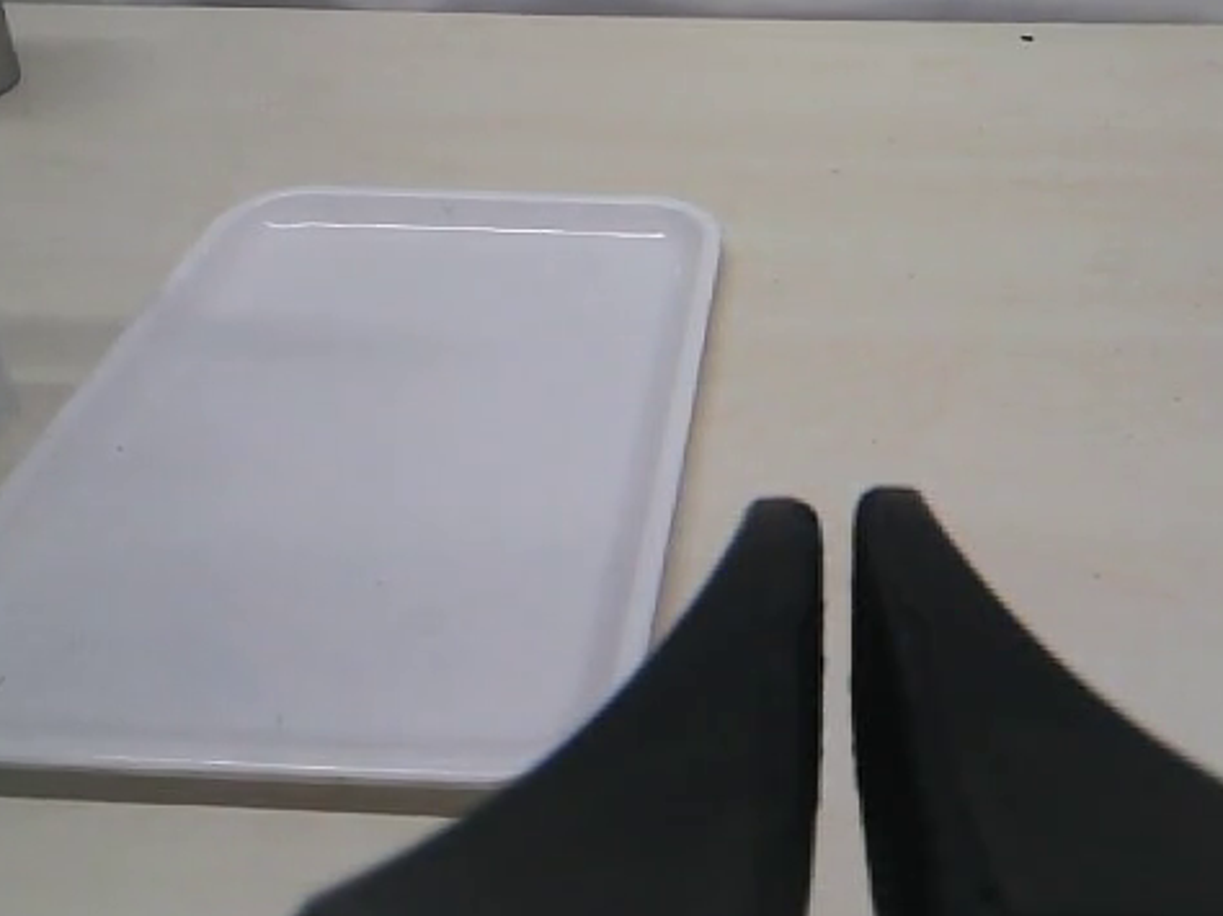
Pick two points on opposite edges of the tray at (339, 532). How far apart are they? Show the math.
Actual size ≈ 19.4 cm
Edge pixels: (16, 472), (674, 497)
Apparent size = √((674 − 16)² + (497 − 472)²) = 658 px
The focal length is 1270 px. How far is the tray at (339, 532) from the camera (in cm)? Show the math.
Distance = focal length × actual size / apparent size = 1270 × 19.4 / 658 = 37.4 cm
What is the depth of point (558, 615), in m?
0.34
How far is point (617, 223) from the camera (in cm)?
49.2
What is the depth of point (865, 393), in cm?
40.9
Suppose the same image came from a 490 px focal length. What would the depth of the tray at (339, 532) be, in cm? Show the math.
Distance = focal length × actual size / apparent size = 490 × 19.4 / 658 = 14.4 cm
